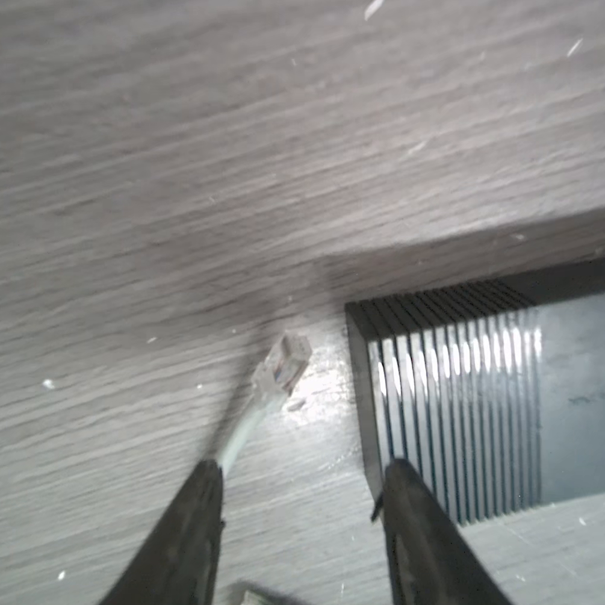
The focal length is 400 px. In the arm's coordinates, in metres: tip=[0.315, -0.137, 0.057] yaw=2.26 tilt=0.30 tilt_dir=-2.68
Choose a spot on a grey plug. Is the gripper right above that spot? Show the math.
Grey plug: pixel (286, 362)
Spot straight below the gripper: (286, 401)
Error right in the image ≈ 0.000 m
Error up in the image ≈ 0.013 m
Image right, in the arm's axes = (cos(yaw), sin(yaw)) = (cos(2.26), sin(2.26)) = (-0.636, 0.772)
Image up, in the arm's axes = (-sin(yaw), cos(yaw)) = (-0.772, -0.636)
Move = error right × image right + error up × image up = 0.000 × (-0.636, 0.772) + 0.013 × (-0.772, -0.636) = (-0.010, -0.008) m
Target = tip + move = (0.315, -0.137) + (-0.010, -0.008) = (0.305, -0.145) m
Distance to move = √((-0.010)² + (-0.008)²) = 0.013 m
Lined up (within 0.02 m)? 0.013 < 0.02, so yes
